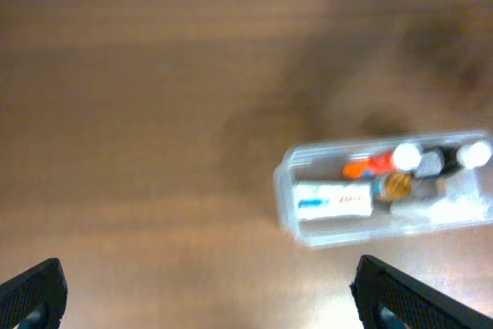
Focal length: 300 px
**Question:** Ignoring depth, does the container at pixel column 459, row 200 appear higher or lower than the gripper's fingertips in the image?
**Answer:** higher

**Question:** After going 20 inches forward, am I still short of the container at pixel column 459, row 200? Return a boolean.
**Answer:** false

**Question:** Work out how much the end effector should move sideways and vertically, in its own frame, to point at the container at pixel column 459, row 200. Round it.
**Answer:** right 13 inches, then down 6 inches

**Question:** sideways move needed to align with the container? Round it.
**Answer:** right 13 inches

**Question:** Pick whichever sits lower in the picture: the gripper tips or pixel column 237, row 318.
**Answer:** pixel column 237, row 318

